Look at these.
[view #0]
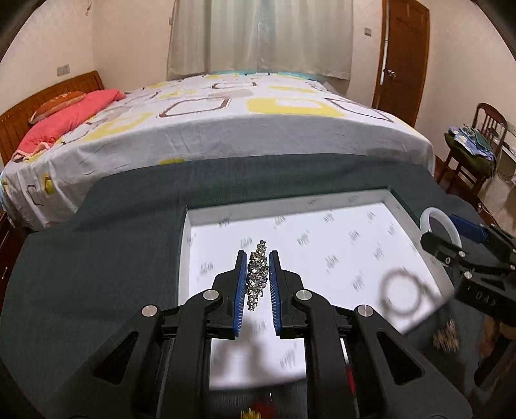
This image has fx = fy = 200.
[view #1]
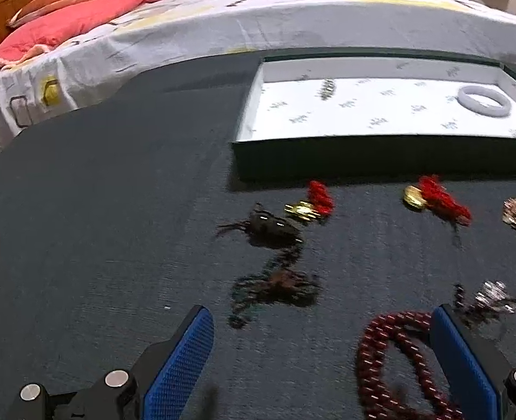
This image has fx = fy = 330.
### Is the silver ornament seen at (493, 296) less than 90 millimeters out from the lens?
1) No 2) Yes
1)

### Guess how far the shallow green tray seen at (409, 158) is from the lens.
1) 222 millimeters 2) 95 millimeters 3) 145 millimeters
1)

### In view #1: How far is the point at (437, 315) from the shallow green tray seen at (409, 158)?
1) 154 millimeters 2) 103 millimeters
1)

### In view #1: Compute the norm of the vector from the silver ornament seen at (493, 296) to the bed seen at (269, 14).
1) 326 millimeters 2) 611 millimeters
2)

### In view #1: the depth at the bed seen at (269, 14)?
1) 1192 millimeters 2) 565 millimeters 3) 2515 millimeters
2)

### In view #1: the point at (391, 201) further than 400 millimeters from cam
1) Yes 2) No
2)

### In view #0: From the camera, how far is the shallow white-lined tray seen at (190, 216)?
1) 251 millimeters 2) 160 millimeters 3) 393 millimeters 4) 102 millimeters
1)

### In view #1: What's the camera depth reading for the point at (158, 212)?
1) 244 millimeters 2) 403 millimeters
1)

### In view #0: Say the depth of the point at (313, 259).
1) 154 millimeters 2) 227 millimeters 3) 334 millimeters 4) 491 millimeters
2)

